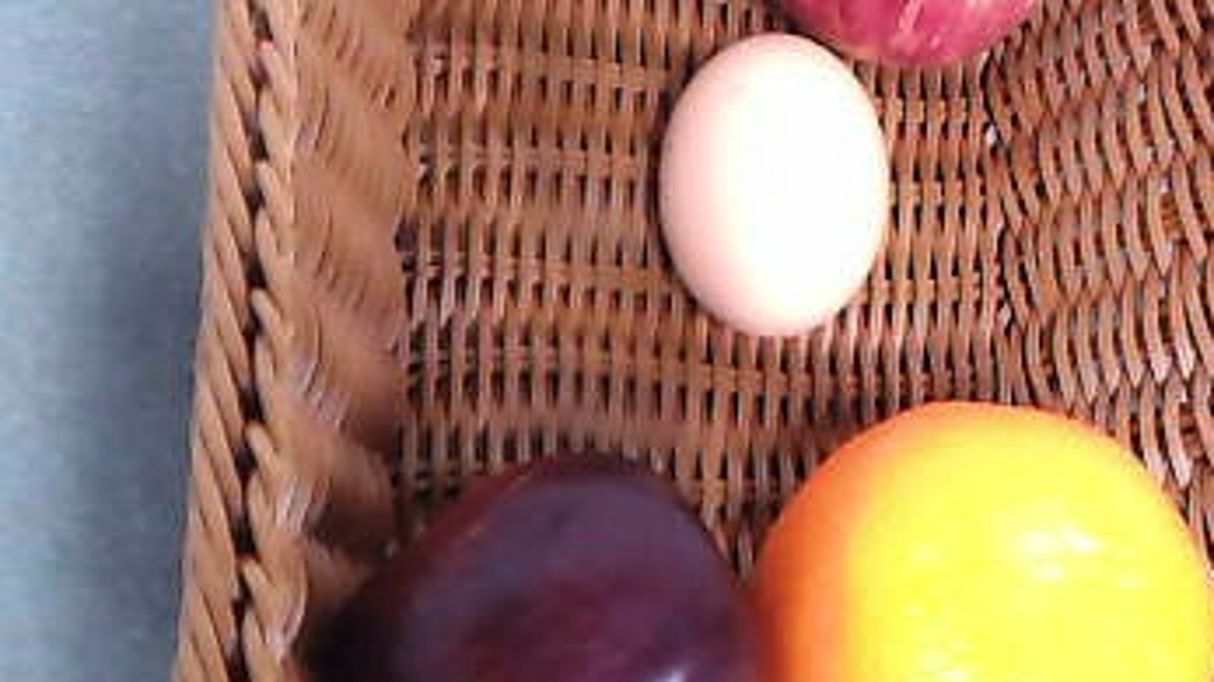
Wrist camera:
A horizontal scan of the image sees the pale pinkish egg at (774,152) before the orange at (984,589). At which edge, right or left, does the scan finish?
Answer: right
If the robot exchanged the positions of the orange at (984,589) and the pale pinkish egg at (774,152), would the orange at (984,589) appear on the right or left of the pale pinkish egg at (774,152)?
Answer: left
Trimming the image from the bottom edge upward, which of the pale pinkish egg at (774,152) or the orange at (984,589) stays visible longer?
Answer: the pale pinkish egg
